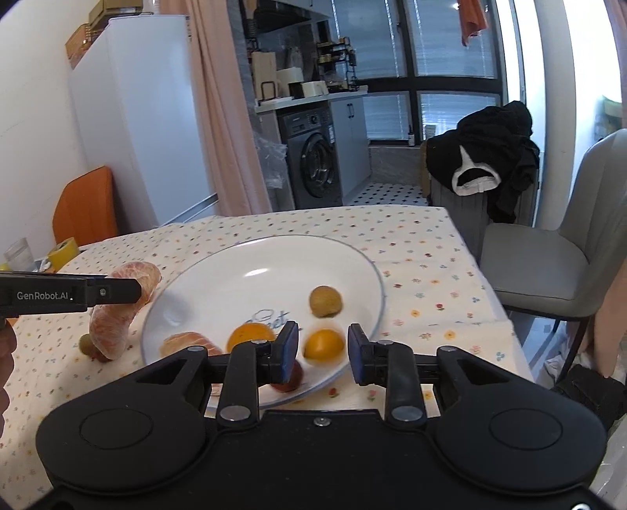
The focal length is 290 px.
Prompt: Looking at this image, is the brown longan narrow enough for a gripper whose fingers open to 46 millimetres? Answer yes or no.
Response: Yes.

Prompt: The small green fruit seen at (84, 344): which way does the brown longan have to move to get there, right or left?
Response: Left.

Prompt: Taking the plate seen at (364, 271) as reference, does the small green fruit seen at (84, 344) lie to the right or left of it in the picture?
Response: Left.

